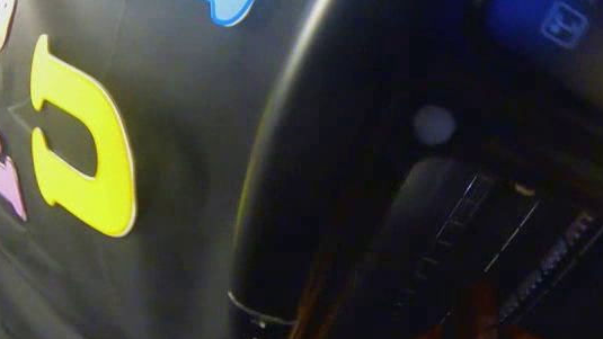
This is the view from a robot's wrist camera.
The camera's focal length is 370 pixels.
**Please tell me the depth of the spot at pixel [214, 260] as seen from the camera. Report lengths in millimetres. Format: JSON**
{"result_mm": 539}

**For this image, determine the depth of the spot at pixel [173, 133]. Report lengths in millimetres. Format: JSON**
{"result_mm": 470}

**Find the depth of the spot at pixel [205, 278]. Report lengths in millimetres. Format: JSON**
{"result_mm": 553}

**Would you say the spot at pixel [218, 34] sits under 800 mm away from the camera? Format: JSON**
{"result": true}

